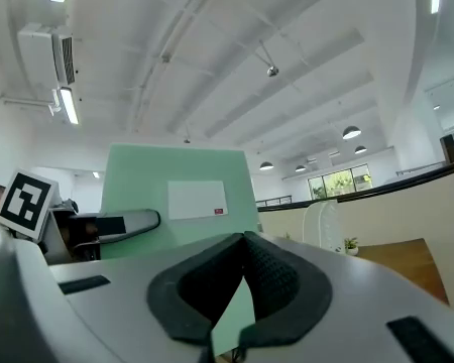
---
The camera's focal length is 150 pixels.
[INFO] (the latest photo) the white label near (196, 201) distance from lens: 0.8 ft
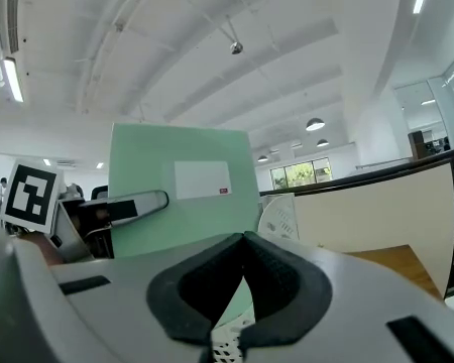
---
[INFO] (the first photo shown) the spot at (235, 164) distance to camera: 0.9 ft
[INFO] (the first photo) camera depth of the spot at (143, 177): 0.7 ft
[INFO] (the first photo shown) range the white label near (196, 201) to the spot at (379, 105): 18.9 ft
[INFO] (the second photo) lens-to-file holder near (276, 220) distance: 0.9 ft
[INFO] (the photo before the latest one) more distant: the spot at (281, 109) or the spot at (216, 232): the spot at (281, 109)
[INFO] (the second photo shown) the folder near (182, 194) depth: 0.7 ft
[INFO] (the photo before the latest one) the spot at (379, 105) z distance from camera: 9.4 ft
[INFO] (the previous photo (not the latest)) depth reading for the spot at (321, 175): 19.6 ft
